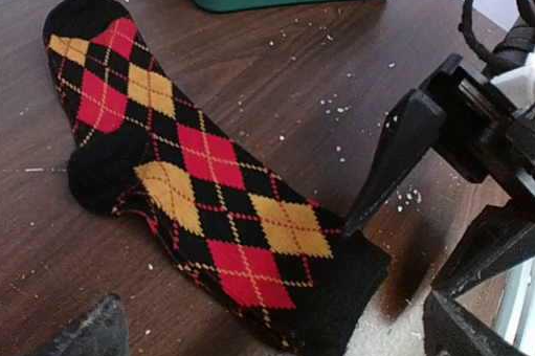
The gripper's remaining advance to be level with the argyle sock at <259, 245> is 3.1 in.
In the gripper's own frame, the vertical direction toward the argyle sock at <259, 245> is down.
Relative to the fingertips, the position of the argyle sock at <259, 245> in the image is higher.
